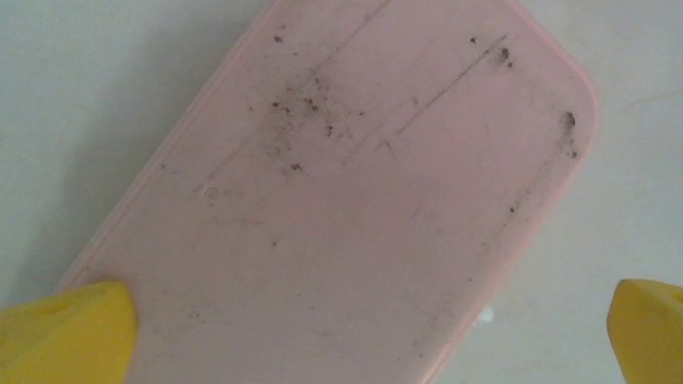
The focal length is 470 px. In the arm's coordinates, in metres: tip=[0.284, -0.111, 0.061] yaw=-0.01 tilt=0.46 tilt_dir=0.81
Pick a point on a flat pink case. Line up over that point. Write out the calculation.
Flat pink case: at (363, 167)
Going straight down, the gripper lands at: (359, 290)
Error right in the image ≈ 0.002 m
Error up in the image ≈ 0.026 m
Image right, in the arm's axes = (cos(yaw), sin(yaw)) = (cos(-0.01), sin(-0.01)) = (1.000, -0.010)
Image up, in the arm's axes = (-sin(yaw), cos(yaw)) = (0.010, 1.000)
Move = error right · image right + error up · image up = 0.002 · (1.000, -0.010) + 0.026 · (0.010, 1.000) = (0.002, 0.026) m
New position = tip + move = (0.284, -0.111) + (0.002, 0.026) = (0.286, -0.085) m
Length of the move = √(0.002² + 0.026²) = 0.026 m
Lined up to begin with (within 0.02 m)? 0.026 ≥ 0.02, so no
